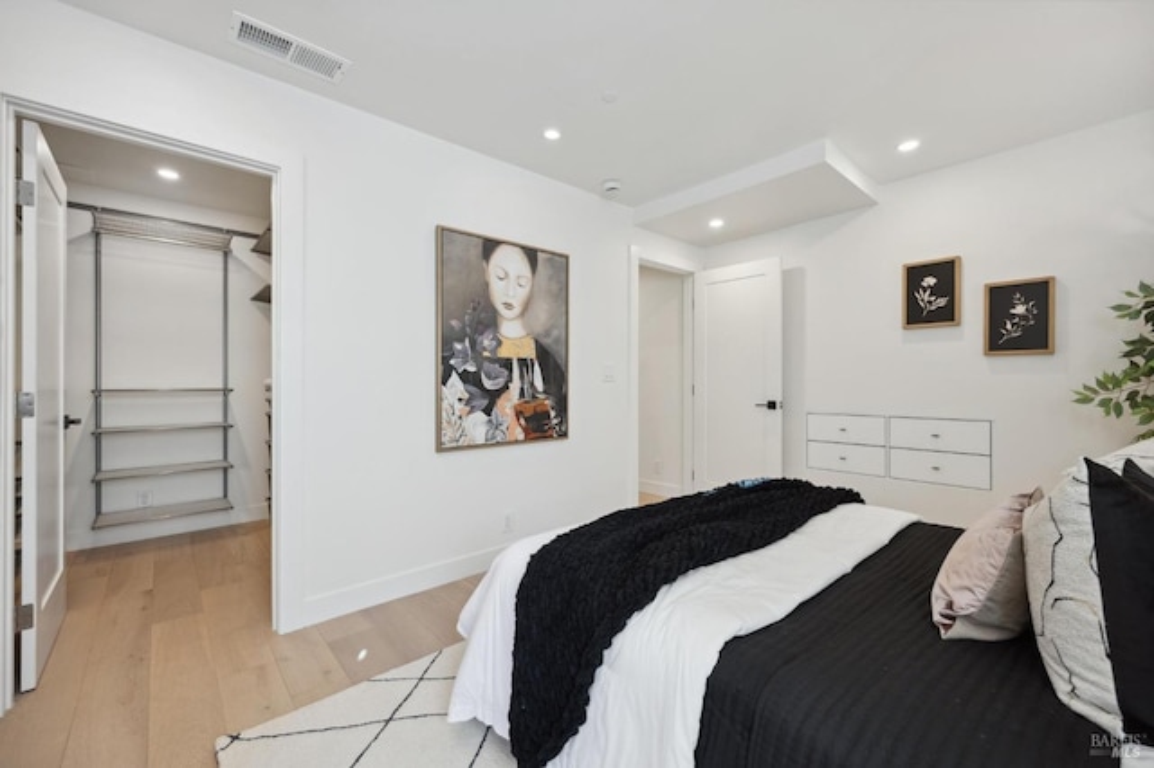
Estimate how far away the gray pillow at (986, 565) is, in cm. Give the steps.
Edge pixels: (1011, 496), (994, 641)
Physical size ≈ 32.7 cm
Apparent size = √((1011 − 994)² + (641 − 496)²) = 146 px
Focal length ≈ 490 px
Depth = focal length × physical size ÷ apparent size = 490 × 32.7 ÷ 146 = 109.7 cm
